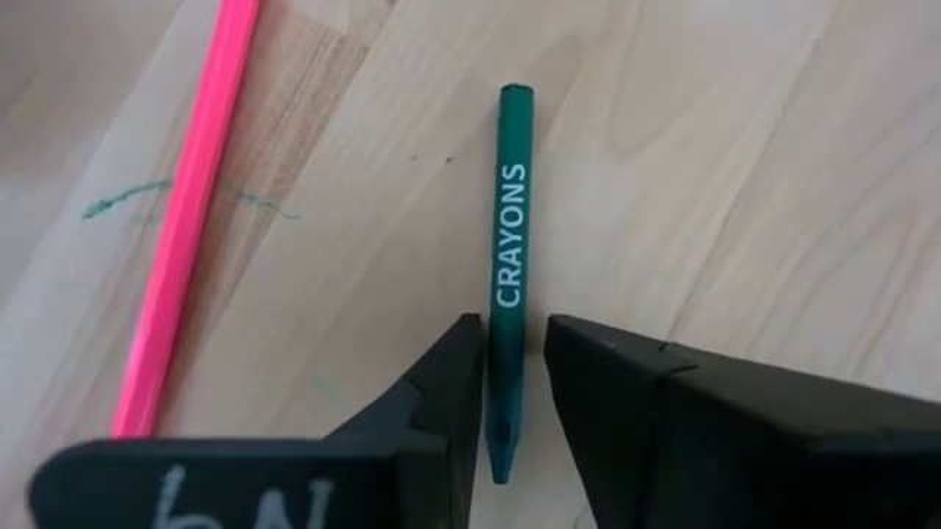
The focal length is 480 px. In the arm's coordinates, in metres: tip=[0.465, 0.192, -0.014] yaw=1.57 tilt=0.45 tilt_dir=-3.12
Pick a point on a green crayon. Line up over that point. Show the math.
Green crayon: at (509, 272)
Spot straight below the gripper: (517, 341)
Error right in the picture ≈ -0.002 m
Error up in the picture ≈ 0.015 m
Picture right, in the arm's axes = (cos(yaw), sin(yaw)) = (cos(1.57), sin(1.57)) = (0.001, 1.000)
Picture up, in the arm's axes = (-sin(yaw), cos(yaw)) = (-1.000, 0.001)
Move = error right × picture right + error up × picture up = -0.002 × (0.001, 1.000) + 0.015 × (-1.000, 0.001) = (-0.015, -0.002) m
Target = tip + move = (0.465, 0.192) + (-0.015, -0.002) = (0.450, 0.190) m
Length of the move = √((-0.015)² + (-0.002)²) = 0.015 m
Already lined up (within 0.02 m)? 0.015 < 0.02, so yes
